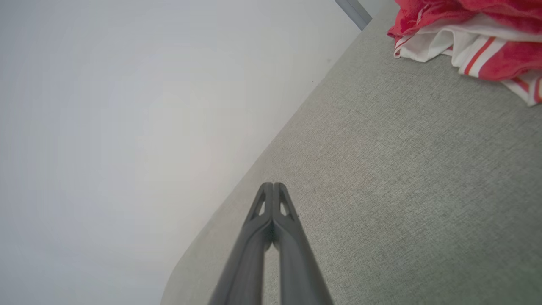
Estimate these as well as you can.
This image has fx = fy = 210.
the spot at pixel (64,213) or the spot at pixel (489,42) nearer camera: The spot at pixel (489,42).
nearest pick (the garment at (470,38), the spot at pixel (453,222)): The spot at pixel (453,222).
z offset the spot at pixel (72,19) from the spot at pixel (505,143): 28 centimetres.
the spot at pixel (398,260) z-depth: 14 centimetres.
